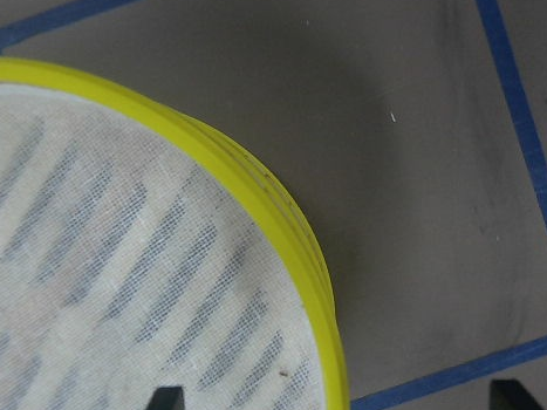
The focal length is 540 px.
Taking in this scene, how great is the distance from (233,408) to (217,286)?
4.4cm

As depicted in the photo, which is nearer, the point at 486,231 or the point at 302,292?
the point at 302,292

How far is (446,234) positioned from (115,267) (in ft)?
0.539

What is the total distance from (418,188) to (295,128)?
2.72 inches

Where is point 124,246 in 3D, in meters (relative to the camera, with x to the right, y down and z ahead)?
(-0.051, 0.014, 0.190)

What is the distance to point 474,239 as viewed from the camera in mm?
272

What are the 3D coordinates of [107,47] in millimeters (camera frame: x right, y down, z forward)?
(-83, -79, 272)

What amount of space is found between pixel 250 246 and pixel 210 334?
34 mm

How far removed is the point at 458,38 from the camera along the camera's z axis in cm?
26.4

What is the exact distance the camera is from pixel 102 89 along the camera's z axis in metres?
0.149

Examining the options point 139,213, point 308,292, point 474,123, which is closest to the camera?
point 308,292

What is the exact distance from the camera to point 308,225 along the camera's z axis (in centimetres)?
26.7

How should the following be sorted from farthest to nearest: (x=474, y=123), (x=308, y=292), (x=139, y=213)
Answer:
1. (x=474, y=123)
2. (x=139, y=213)
3. (x=308, y=292)

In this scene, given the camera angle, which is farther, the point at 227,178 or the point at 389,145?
the point at 389,145

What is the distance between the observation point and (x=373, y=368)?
0.280m

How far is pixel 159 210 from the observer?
0.617ft

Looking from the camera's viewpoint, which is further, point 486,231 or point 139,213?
point 486,231

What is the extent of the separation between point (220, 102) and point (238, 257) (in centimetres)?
11.0

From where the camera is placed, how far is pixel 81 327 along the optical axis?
19.4 cm

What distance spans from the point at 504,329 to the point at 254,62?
0.186 meters

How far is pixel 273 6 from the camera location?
266 millimetres

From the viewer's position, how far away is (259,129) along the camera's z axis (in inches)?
10.71

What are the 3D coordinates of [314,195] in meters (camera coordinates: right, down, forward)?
(0.021, -0.005, 0.273)
